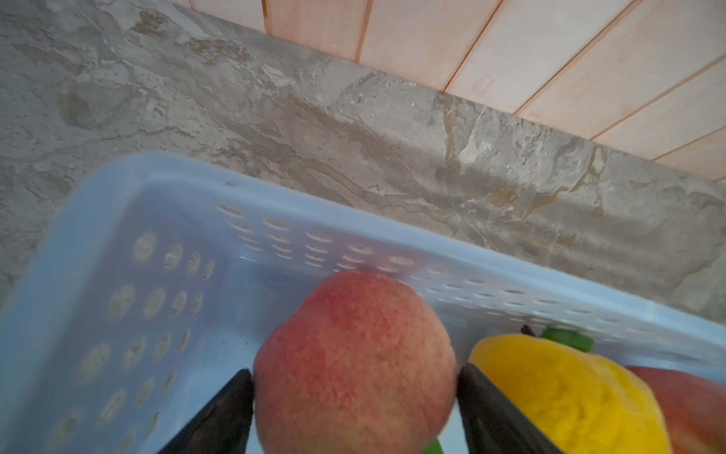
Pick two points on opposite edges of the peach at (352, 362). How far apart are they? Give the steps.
Actual span: about 6.7 cm
Edges: (254, 362), (455, 362)
Span in pixels = 455 - 254 = 201 px
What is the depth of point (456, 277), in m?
0.098
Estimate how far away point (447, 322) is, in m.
0.155
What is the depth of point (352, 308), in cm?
8.4
